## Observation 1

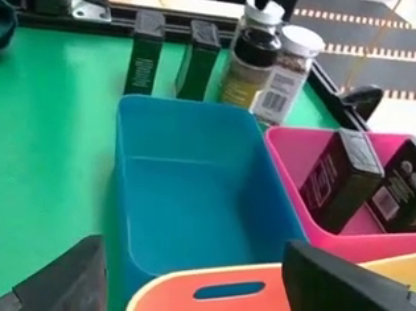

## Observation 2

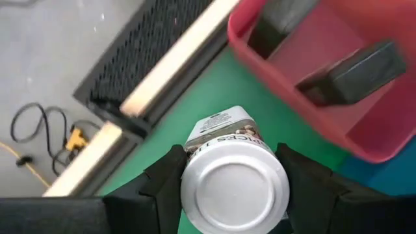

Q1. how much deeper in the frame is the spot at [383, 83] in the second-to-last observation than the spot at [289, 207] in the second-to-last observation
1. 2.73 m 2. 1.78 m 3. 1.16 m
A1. 1.

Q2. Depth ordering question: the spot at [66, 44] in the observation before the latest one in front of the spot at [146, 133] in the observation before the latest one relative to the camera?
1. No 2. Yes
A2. 1.

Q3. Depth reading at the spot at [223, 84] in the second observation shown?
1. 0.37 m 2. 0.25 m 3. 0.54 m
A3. 2.

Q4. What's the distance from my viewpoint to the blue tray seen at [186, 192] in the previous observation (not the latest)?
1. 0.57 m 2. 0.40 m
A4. 2.

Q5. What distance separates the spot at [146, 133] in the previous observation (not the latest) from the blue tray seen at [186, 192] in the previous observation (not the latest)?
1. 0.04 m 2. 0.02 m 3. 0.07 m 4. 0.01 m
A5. 3.

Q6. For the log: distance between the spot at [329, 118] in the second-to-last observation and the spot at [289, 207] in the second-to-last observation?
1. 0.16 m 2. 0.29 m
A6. 2.

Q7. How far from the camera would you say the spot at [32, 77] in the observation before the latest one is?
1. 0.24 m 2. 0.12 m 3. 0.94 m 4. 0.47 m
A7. 4.

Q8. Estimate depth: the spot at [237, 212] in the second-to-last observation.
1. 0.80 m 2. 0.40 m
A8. 2.

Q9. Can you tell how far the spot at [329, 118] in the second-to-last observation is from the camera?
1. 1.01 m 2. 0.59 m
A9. 2.

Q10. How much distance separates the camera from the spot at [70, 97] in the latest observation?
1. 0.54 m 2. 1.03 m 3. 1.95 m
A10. 2.

